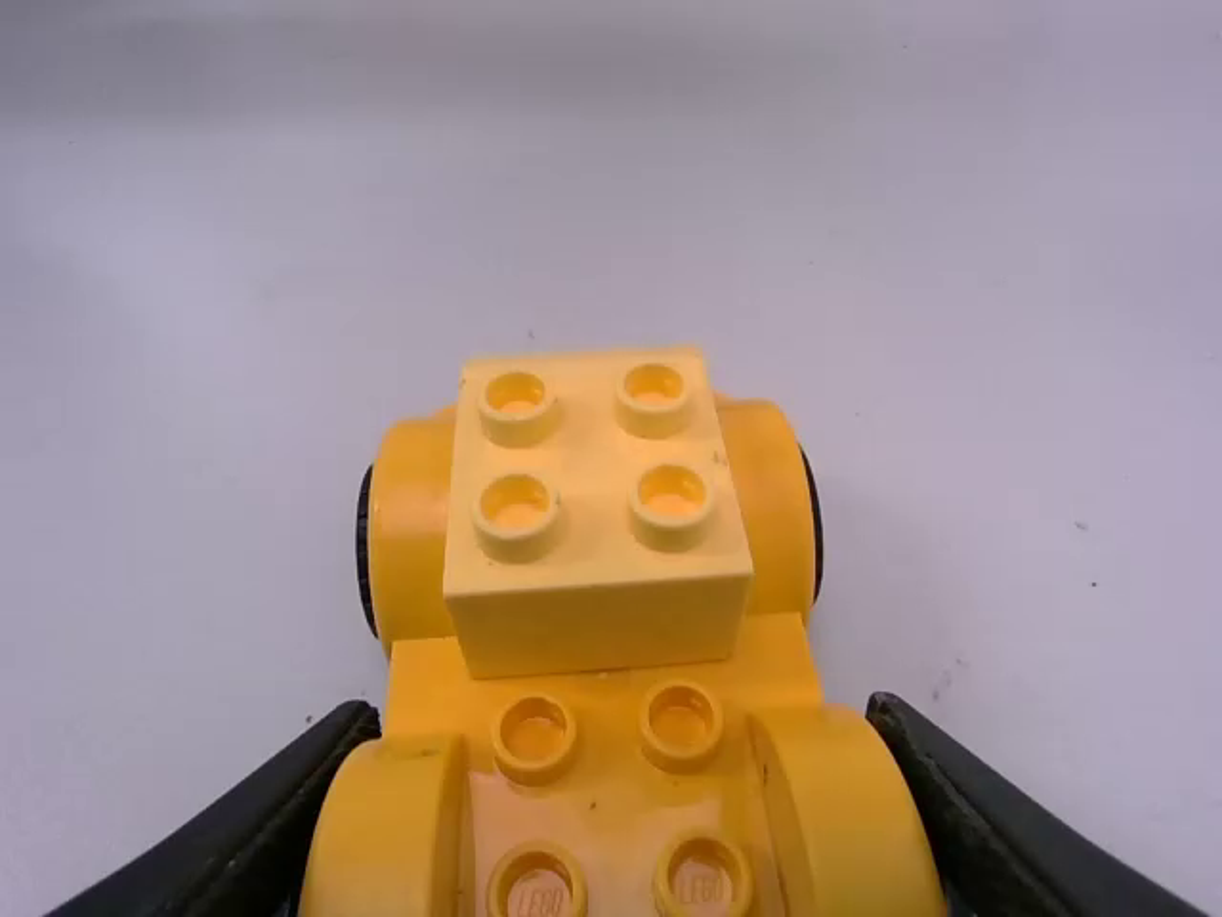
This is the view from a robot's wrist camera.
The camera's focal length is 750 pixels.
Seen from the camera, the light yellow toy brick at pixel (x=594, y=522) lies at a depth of 3.1 in.
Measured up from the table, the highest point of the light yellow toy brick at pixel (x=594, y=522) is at 1.7 in.
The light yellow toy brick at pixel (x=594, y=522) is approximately 1.2 in in width.
